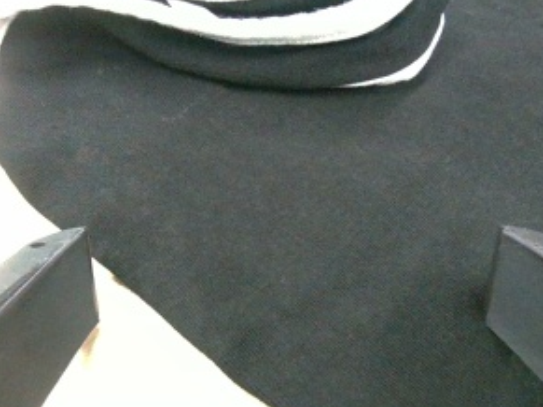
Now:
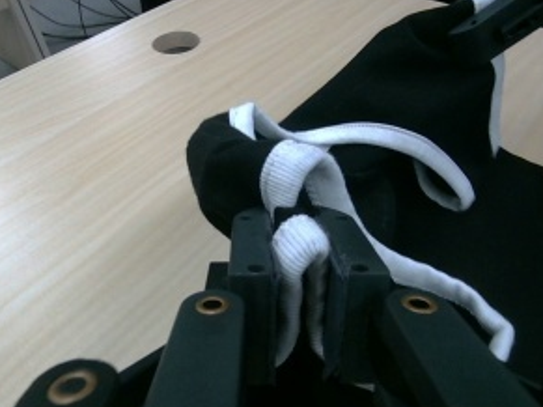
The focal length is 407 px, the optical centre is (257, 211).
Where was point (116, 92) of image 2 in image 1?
out of view
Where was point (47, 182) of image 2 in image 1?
out of view
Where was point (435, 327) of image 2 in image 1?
on the gripper
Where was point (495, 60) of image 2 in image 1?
moved
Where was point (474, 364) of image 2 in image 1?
on the gripper
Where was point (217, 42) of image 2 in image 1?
out of view
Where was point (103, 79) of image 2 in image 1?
out of view
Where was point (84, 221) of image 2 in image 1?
out of view
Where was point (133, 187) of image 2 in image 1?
out of view
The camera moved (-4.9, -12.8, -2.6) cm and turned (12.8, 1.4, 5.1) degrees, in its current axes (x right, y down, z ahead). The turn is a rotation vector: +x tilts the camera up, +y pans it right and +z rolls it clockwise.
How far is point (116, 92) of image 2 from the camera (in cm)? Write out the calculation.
In image 1: out of view, so can't triangulate
Estimated depth ~ 36.6 cm
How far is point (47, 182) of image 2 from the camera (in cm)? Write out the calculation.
In image 1: out of view, so can't triangulate
Estimated depth ~ 29.1 cm
